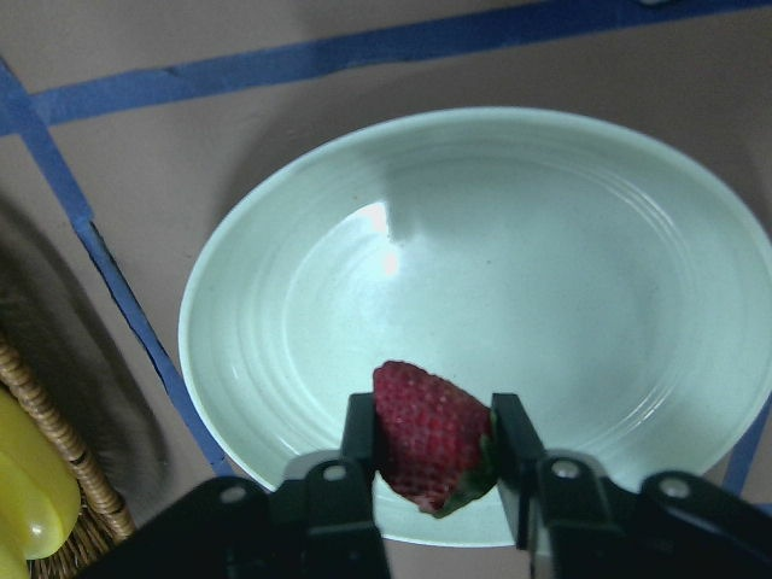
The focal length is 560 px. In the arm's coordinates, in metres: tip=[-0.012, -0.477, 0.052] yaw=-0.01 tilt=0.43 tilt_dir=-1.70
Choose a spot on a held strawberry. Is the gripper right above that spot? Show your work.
Held strawberry: at (425, 449)
Spot straight below the gripper: (435, 424)
Offset right in the picture ~ -0.002 m
Offset up in the picture ~ 0.015 m (measured in the arm's xy plane; from this camera angle, the point appears below the landing spot)
Picture right, in the arm's axes = (cos(yaw), sin(yaw)) = (cos(-0.01), sin(-0.01)) = (1.000, -0.010)
Picture up, in the arm's axes = (-sin(yaw), cos(yaw)) = (0.010, 1.000)
Move = offset right * picture right + offset up * picture up = -0.002 * (1.000, -0.010) + 0.015 * (0.010, 1.000) = (-0.002, 0.015) m
Target = tip + move = (-0.012, -0.477) + (-0.002, 0.015) = (-0.014, -0.462) m
Length of the move = sqrt((-0.002)**2 + 0.015**2) = 0.015 m
Lined up (within 0.02 m)? 0.015 < 0.02, so yes
